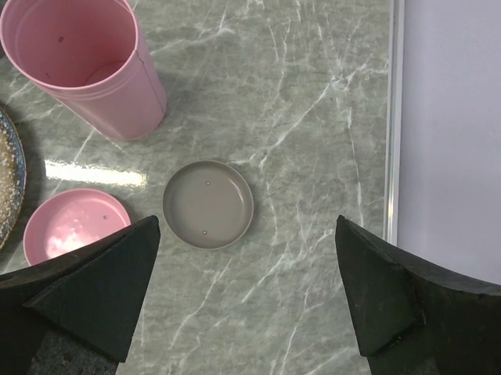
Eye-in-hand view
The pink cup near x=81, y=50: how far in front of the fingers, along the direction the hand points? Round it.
26 cm along the approach axis.

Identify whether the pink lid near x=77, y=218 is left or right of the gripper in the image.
My answer: left.

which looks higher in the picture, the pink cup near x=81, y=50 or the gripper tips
The pink cup near x=81, y=50 is higher in the picture.

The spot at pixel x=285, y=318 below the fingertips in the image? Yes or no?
Yes.

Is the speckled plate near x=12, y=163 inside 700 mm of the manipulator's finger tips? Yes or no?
yes

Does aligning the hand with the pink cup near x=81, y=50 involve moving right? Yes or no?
no

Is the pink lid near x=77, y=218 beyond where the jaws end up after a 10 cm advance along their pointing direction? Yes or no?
yes

